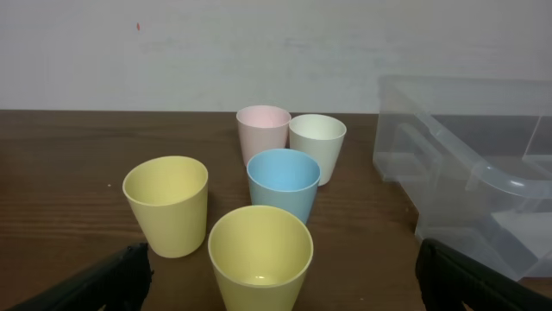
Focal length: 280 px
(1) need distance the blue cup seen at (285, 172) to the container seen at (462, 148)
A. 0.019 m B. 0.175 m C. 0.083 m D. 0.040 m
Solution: B
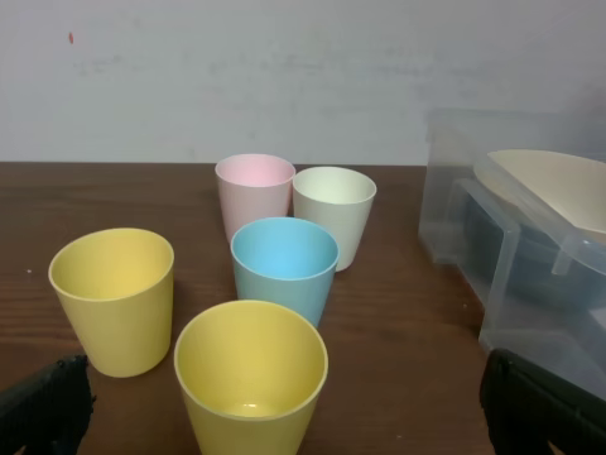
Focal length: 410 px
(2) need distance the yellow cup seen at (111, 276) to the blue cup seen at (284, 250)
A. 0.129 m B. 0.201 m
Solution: A
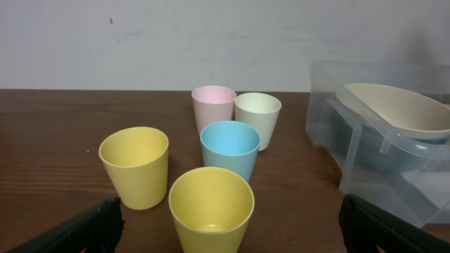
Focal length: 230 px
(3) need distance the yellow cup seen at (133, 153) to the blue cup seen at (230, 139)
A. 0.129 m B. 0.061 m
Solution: A
